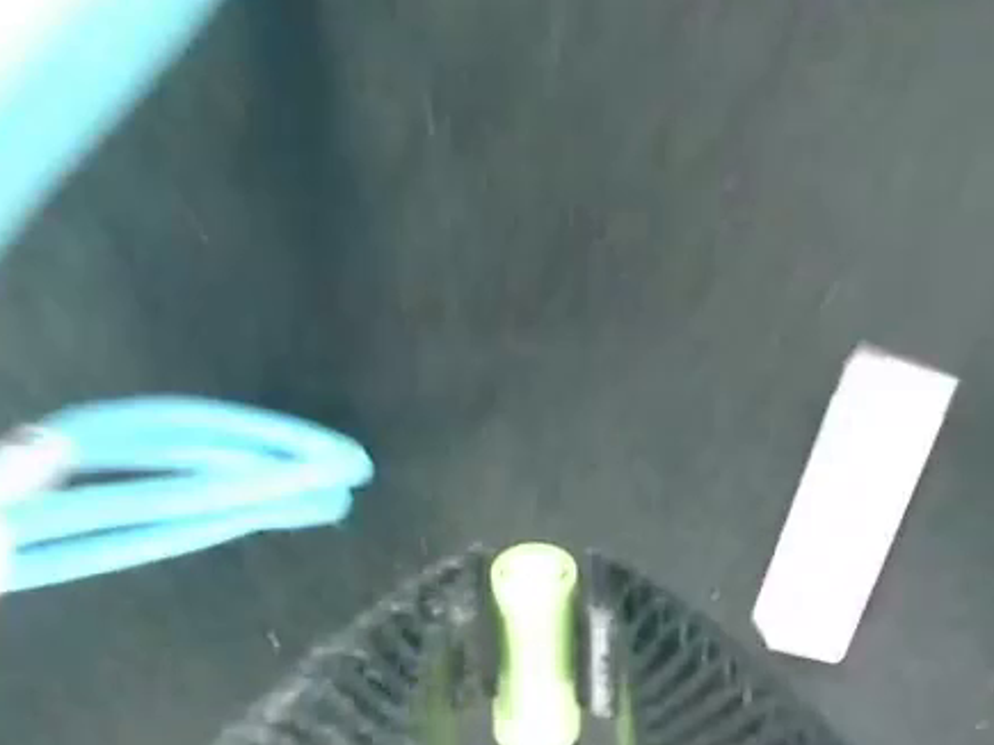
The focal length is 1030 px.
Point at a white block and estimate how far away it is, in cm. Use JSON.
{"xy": [855, 501], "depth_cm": 22.0}
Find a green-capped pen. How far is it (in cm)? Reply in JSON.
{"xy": [535, 597], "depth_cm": 12.2}
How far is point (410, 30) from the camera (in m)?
0.198
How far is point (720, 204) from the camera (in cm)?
20.8
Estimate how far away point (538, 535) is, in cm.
22.0
